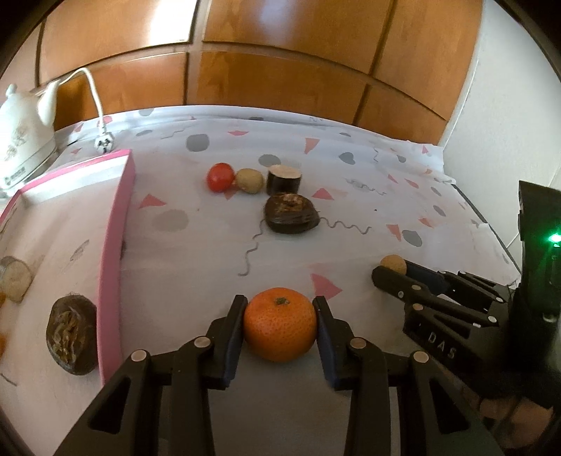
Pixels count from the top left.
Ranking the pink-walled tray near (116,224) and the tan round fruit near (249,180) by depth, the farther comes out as the tan round fruit.
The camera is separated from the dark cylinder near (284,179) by 20 cm.
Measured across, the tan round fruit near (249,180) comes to 3 cm.
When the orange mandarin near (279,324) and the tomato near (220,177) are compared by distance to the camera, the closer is the orange mandarin.
